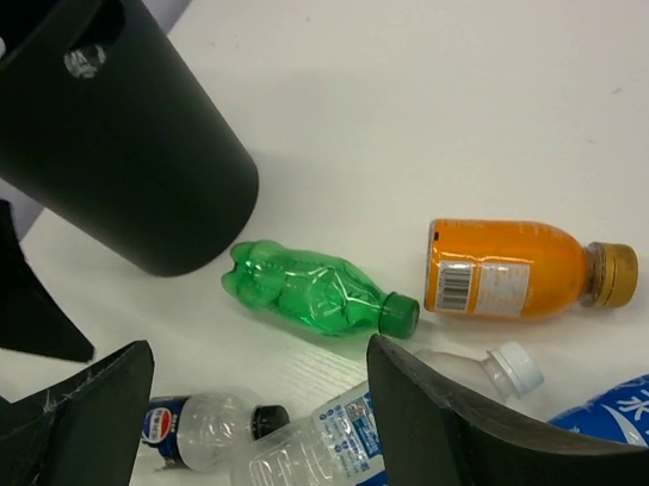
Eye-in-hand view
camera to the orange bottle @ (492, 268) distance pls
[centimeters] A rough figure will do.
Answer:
28 cm
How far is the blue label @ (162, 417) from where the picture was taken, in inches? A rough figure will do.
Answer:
14 in
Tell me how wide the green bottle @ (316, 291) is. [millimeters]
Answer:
56 mm
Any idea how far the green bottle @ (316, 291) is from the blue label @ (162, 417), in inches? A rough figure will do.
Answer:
6 in
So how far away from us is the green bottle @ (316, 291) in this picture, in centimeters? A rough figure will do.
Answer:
35 cm
